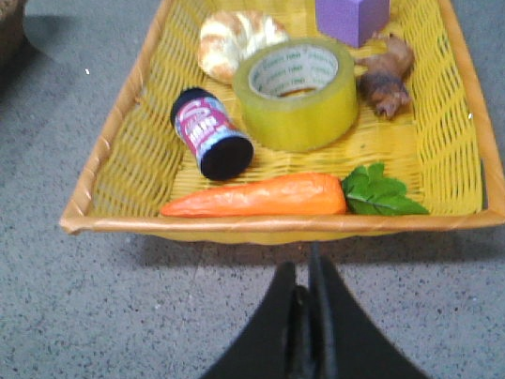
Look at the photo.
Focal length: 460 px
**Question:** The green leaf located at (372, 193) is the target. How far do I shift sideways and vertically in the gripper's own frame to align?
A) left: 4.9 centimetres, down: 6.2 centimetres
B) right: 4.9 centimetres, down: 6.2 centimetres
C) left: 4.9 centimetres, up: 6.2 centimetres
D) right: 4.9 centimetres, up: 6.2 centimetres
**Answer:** B

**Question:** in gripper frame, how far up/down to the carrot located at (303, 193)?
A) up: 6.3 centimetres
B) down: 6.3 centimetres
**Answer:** B

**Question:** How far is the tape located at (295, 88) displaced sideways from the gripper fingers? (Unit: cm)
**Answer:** left: 0.8 centimetres

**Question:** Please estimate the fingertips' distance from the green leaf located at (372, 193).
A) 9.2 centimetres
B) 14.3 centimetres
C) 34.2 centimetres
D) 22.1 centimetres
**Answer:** D

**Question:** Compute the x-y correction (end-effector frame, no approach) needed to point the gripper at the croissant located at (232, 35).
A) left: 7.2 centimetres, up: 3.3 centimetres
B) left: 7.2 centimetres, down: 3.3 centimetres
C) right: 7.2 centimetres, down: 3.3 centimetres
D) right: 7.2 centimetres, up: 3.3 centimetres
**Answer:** A

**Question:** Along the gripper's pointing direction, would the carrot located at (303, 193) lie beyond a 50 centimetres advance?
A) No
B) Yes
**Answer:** A

